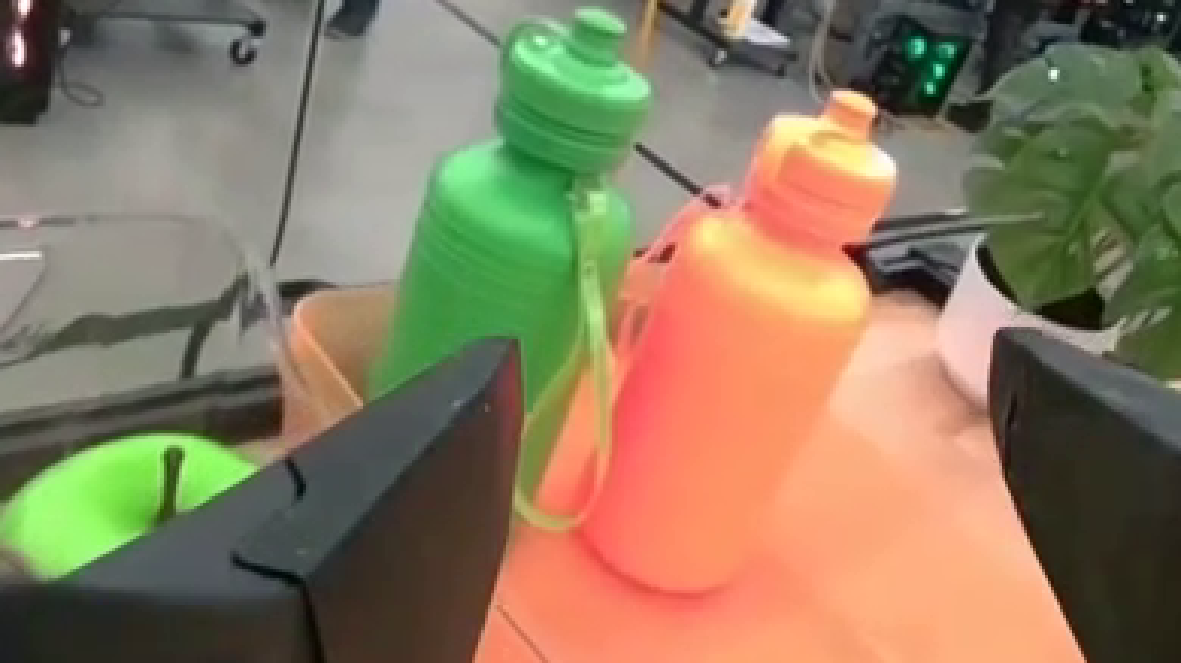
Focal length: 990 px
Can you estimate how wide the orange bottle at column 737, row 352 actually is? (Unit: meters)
It's about 0.070 m across.

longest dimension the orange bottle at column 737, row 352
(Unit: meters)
I'd say 0.197 m.

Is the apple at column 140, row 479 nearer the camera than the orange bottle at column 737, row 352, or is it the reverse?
It looks like the apple is nearer.

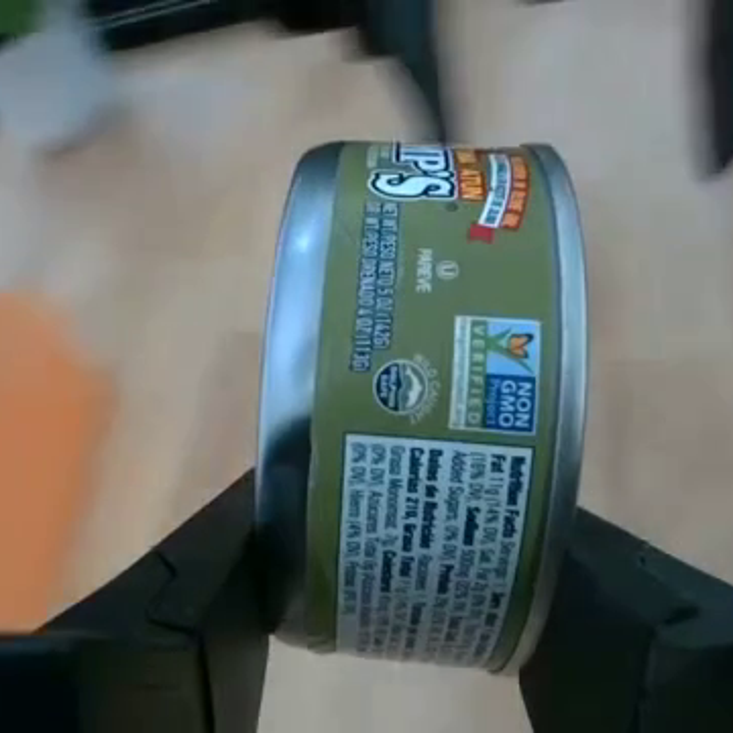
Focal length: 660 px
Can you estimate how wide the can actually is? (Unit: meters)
It's about 0.036 m across.

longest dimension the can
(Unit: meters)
I'd say 0.067 m.

